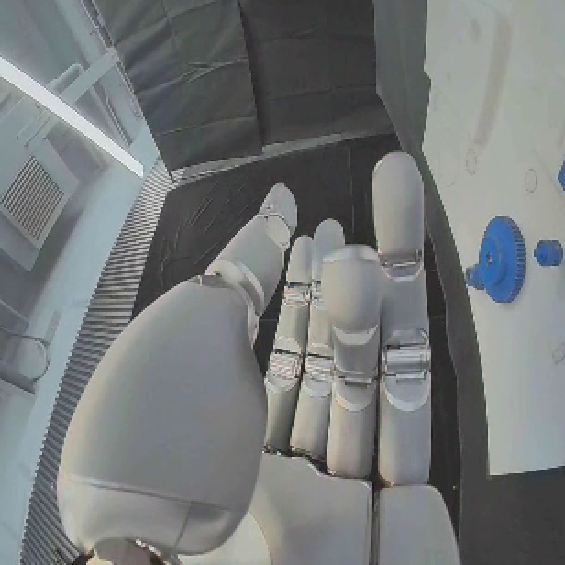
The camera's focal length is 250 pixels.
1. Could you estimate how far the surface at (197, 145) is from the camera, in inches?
~51 in
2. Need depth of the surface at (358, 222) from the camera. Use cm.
~95 cm
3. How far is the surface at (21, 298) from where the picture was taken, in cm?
~132 cm
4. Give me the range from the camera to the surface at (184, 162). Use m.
~1.37 m
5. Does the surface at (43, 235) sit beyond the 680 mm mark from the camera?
Yes
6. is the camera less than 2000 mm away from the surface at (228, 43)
Yes
